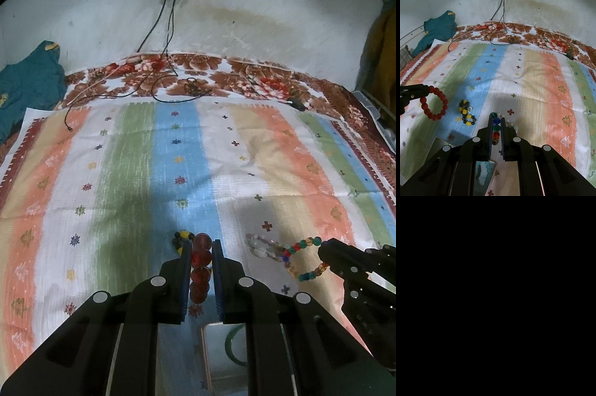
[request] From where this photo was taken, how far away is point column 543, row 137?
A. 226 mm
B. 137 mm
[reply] A
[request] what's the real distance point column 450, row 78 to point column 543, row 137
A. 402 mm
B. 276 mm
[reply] A
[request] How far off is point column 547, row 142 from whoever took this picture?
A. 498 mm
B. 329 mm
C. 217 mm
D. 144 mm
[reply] C
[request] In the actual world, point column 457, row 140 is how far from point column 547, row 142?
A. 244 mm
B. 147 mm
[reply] A
